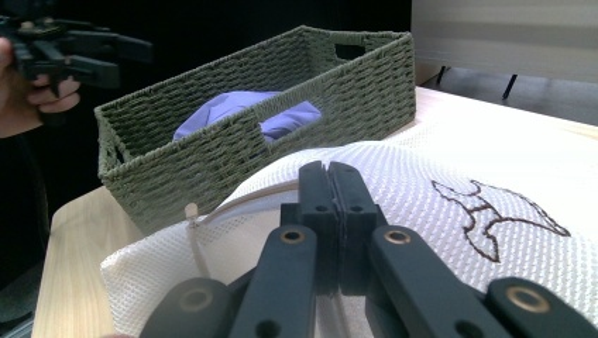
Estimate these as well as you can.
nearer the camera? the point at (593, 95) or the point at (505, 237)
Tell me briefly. The point at (505, 237) is the nearer one.
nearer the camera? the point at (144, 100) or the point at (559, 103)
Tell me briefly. The point at (144, 100) is the nearer one.
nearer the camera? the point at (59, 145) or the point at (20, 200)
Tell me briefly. The point at (59, 145) is the nearer one.
